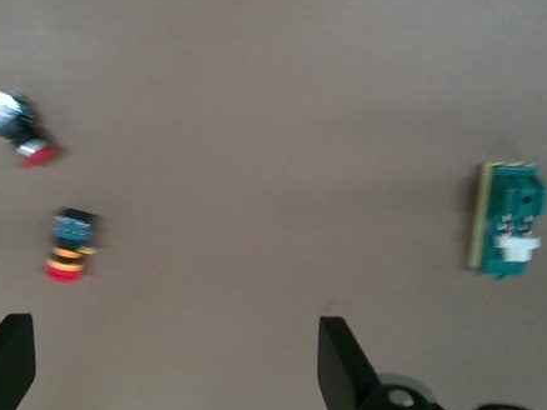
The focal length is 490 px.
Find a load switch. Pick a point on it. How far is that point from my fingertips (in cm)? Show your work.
Where the fingertips would meet: pixel (175, 343), depth ≈ 16.4 cm
Load switch: pixel (505, 220), depth ≈ 49.6 cm
Forward = object depth − fingertip depth = 49.6 − 16.4 = 33.2 cm
Right of the fingertips ≈ 31.9 cm
Down from the fingertips ≈ 0.0 cm
Total distance = √(forward² + right² + down²) = √(33.2² + 31.9² + 0.0²) = 46.0 cm
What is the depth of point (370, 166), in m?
0.53
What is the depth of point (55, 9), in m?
0.50
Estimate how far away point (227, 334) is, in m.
0.57
